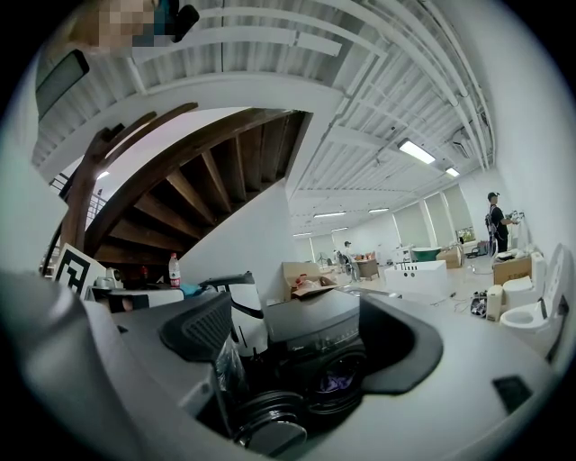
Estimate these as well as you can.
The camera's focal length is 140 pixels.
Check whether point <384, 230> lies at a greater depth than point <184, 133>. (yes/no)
Yes.
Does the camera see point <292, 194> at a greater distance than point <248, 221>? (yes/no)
Yes.
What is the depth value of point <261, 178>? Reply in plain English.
Around 192 centimetres.
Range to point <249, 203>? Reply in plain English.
It's 196 centimetres away.
